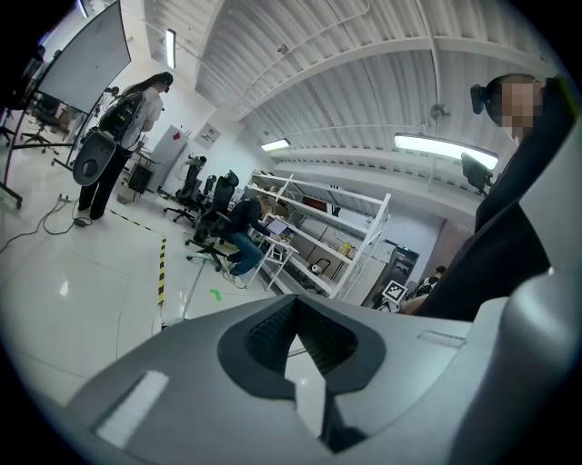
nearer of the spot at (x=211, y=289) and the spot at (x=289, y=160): spot at (x=211, y=289)
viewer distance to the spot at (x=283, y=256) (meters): 2.07
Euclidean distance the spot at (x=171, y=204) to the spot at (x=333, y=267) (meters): 4.24
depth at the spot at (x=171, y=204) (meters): 2.56
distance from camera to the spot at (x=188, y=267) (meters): 1.31
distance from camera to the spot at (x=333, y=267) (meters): 3.38
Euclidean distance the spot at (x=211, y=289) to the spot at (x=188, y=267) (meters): 0.38
